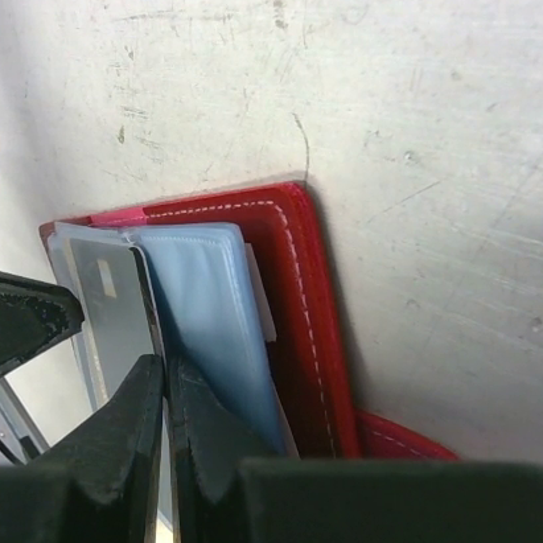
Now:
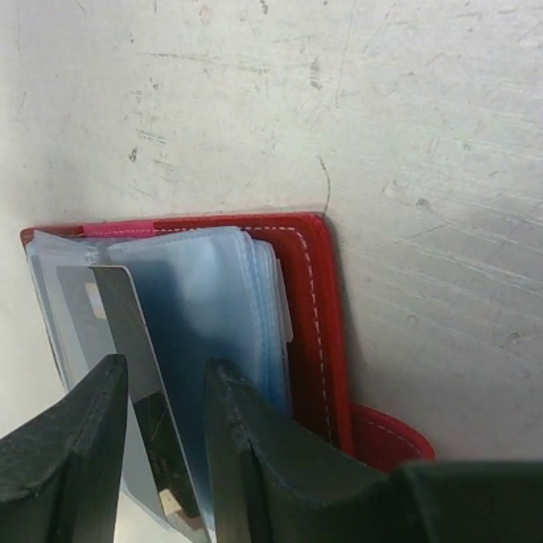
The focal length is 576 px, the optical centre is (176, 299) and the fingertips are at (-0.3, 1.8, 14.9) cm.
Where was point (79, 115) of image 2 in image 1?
[72, 99]
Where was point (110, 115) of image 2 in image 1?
[97, 94]
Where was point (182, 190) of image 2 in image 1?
[168, 169]
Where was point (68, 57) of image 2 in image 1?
[55, 38]
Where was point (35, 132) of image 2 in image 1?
[39, 123]
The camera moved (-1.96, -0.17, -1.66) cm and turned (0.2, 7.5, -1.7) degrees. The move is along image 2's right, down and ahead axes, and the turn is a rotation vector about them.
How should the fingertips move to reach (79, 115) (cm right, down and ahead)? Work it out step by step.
Match in image 1: (72, 99)
Lens distortion: small
Corrected for the turn = (72, 99) rotated by (-0.2, -7.5, 1.7) degrees = (-2, 91)
Shift in x = -2 - 79 = -81 px
Pixels from centre = -2 - 176 = -178 px
Depth = (focal length · move right - pixels from centre · move ahead) / shift = (576 · (-1.96) - (-178) · (-1.66)) / (-81) = (-1128.96 - 295.48) / (-81) = -1424.44 / (-81) = 17.6 cm
Right of the camera = (x - centre x) · depth / focal length = (79 - 176) · 17.6 / 576 = -3.0 cm
Down from the camera = (y - centre y) · depth / focal length = (115 - 299) · 17.6 / 576 = -5.6 cm
Offset = (right, down, depth) - fingertips = (-3.0, -5.6, 17.6) - (-0.3, 1.8, 14.9) = (-2.7, -7.4, 2.7) cm
Would closing now pinch that exact spot? no
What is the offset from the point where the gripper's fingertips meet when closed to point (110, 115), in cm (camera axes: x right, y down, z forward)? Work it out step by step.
Match in image 1: (97, 94)
Lens distortion: small
Corrected for the turn = (97, 94) rotated by (-0.2, -7.5, 1.7) degrees = (25, 87)
Shift in x = 25 - 110 = -85 px
Pixels from centre = 25 - 176 = -151 px
Depth = (focal length · move right - pixels from centre · move ahead) / shift = (576 · (-1.96) - (-151) · (-1.66)) / (-85) = (-1128.96 - 250.66) / (-85) = -1379.62 / (-85) = 16.2 cm
Right of the camera = (x - centre x) · depth / focal length = (110 - 176) · 16.2 / 576 = -1.9 cm
Down from the camera = (y - centre y) · depth / focal length = (115 - 299) · 16.2 / 576 = -5.2 cm
Offset = (right, down, depth) - fingertips = (-1.9, -5.2, 16.2) - (-0.3, 1.8, 14.9) = (-1.6, -7.0, 1.3) cm
Would closing now pinch that exact spot? no
